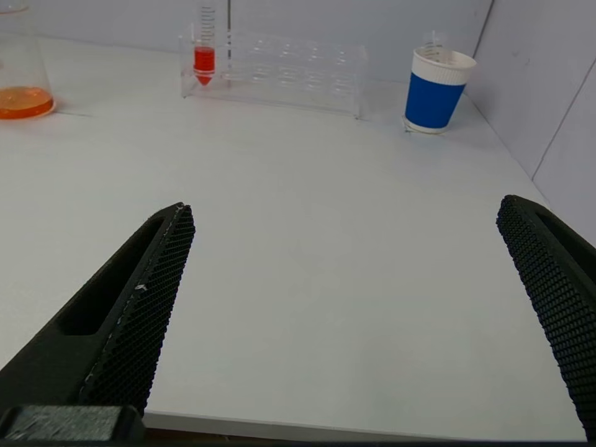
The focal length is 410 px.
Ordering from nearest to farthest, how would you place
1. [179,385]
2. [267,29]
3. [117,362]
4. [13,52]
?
[117,362] → [179,385] → [13,52] → [267,29]

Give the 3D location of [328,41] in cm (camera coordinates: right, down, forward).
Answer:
(4.9, -29.5, 65.6)

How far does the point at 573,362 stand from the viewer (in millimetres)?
85

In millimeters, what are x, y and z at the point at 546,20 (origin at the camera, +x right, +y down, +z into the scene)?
(291, -237, 460)

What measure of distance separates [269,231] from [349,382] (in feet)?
0.477

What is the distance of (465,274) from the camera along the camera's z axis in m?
0.318

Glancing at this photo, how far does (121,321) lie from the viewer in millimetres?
82

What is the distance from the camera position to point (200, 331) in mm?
254

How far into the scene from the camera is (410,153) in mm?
476

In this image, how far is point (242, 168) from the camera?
41.0cm

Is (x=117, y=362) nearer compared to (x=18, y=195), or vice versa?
(x=117, y=362)

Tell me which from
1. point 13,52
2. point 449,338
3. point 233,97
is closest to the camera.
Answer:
point 449,338

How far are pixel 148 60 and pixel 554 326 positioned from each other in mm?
676

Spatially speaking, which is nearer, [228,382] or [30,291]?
[228,382]

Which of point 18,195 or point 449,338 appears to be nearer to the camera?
point 449,338

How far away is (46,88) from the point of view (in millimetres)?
463

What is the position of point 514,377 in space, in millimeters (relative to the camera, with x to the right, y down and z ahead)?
(136, 97, 246)

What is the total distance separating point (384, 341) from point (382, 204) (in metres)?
0.159

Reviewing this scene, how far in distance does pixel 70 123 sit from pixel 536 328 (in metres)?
0.487

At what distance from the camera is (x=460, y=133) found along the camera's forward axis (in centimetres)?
53.9

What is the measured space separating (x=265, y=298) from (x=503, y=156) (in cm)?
38.0

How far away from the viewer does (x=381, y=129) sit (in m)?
0.522

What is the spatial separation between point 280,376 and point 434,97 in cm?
39.7
